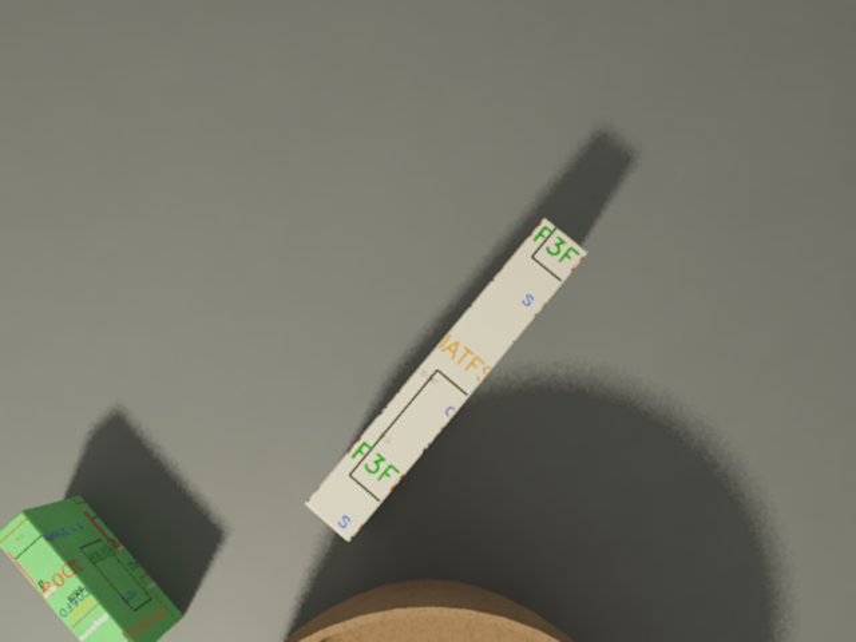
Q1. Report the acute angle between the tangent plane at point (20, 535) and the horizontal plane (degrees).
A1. Approximately 0°.

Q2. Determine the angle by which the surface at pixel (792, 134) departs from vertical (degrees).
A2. Approximately 90°.

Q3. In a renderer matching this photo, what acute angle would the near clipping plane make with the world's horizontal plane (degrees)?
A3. Approximately 7°.

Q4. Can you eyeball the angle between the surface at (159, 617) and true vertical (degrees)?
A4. Approximately 0°.

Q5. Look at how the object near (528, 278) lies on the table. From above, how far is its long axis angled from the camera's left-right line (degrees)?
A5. Approximately 50°.

